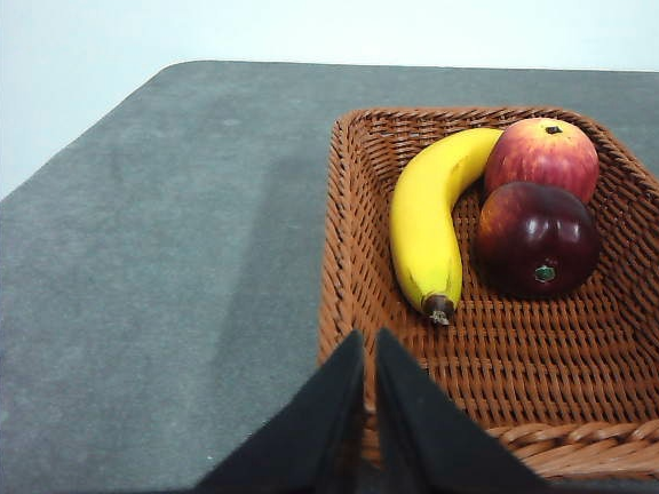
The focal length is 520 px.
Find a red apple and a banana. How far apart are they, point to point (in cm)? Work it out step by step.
Red apple: at (548, 151), depth ~ 31.7 cm
Banana: at (423, 245), depth ~ 27.2 cm
Difference in the image plane ~ 9.7 cm
Depth difference = 31.7 - 27.2 = 4.5 cm
Total distance = sqrt(difference in the image plane**2 + depth difference**2) = sqrt(9.7**2 + 4.5**2) = 10.7 cm
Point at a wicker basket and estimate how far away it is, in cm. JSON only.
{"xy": [602, 380], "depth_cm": 25.2}
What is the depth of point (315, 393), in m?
0.09
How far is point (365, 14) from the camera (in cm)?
68.8
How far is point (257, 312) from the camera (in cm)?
29.4
